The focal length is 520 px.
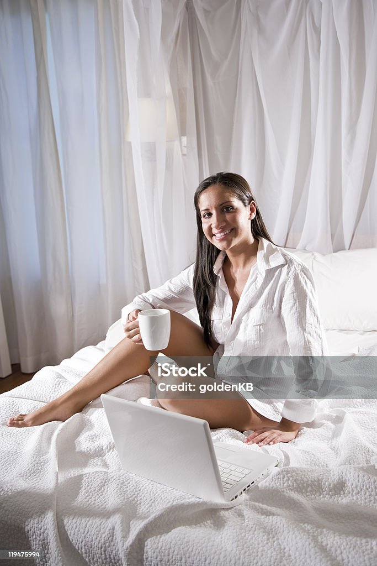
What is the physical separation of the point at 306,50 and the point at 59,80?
1.34 meters

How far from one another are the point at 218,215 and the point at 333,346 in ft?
2.53

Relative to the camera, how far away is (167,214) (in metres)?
2.76

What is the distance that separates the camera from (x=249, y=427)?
4.98 feet

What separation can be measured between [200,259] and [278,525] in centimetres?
97

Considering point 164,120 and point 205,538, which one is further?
point 164,120

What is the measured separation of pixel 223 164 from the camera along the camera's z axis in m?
2.81

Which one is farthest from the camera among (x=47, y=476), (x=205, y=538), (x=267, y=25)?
(x=267, y=25)

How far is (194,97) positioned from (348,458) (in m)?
2.10

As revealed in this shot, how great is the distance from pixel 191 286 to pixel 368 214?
3.68ft

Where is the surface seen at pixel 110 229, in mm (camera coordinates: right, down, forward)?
(-444, -302, 2971)

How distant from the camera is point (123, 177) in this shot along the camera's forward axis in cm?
294

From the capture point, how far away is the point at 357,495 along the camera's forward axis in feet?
3.60

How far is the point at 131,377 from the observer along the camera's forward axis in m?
1.76

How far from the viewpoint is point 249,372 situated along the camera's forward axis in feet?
5.37

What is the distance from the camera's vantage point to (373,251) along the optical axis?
237cm

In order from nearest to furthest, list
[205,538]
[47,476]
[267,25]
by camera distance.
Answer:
[205,538]
[47,476]
[267,25]

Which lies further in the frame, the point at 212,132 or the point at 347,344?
the point at 212,132

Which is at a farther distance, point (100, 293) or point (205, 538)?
point (100, 293)

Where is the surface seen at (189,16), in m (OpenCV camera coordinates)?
(0.00, -1.36, 2.68)

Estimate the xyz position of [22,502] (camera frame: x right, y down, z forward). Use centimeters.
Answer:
(-36, 48, 115)

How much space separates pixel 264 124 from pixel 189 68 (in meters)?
0.48

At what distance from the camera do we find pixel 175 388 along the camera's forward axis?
5.02ft
